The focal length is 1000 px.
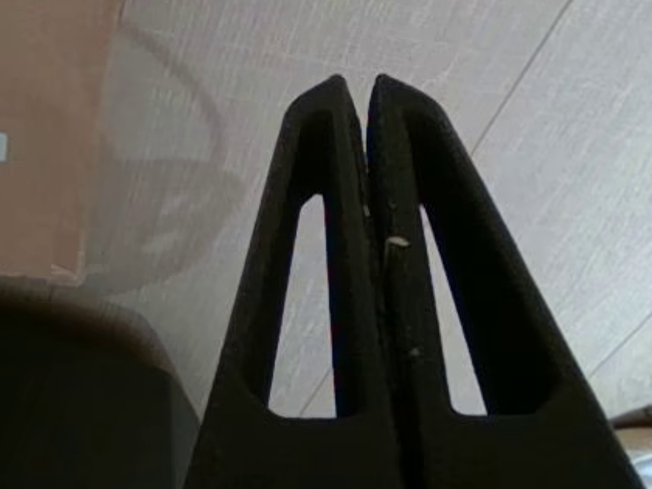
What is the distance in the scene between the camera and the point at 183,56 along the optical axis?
0.47 meters

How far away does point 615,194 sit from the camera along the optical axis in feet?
1.97

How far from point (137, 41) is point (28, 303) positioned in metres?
0.22

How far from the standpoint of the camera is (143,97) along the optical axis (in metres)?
0.49

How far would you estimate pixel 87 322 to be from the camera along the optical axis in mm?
633

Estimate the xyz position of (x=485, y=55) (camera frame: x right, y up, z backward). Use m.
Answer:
(0.078, 0.094, -0.494)

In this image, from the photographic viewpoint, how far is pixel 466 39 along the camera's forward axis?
1.589 feet

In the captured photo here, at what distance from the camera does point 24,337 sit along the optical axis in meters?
0.58

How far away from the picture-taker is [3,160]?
0.940 feet

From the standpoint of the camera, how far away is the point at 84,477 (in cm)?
50.4

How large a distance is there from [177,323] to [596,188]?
275 mm

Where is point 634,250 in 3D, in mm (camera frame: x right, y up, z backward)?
(196, -3, -654)

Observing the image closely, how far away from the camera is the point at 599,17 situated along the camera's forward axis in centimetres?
48.3

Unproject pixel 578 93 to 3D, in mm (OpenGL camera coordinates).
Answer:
(131, 79, -526)
